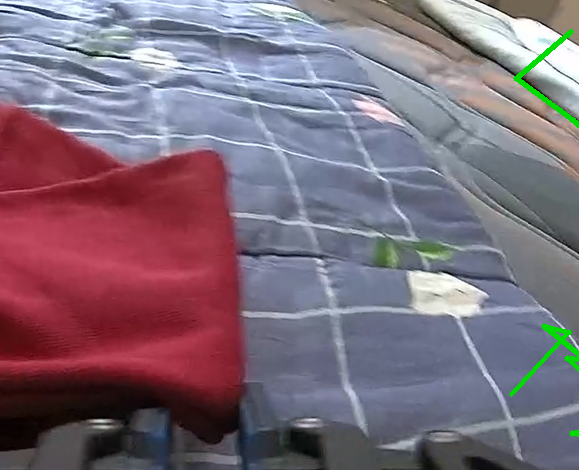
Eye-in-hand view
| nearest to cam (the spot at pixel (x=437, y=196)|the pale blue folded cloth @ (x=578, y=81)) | The spot at pixel (x=437, y=196) |
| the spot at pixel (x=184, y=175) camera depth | 0.24m |
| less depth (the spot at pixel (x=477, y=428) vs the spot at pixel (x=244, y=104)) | The spot at pixel (x=477, y=428) |
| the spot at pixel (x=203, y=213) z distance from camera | 0.23m |
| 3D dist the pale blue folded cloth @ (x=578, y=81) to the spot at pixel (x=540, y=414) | 0.88m |
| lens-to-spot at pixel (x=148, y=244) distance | 0.21m |
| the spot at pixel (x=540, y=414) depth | 0.24m |
